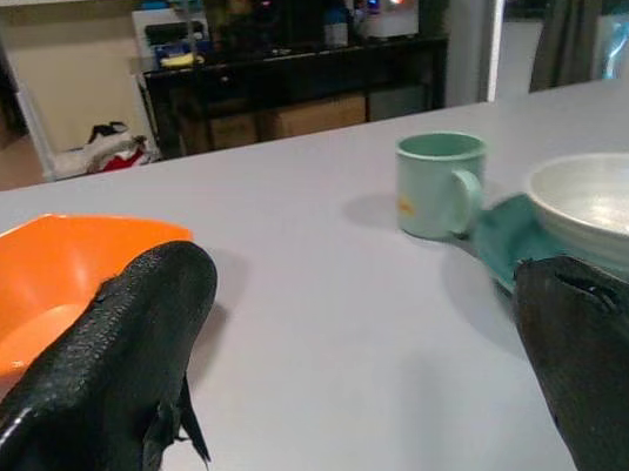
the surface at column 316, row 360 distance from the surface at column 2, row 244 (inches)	9.8
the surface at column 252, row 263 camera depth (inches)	16.8
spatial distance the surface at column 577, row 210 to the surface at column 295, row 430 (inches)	10.4
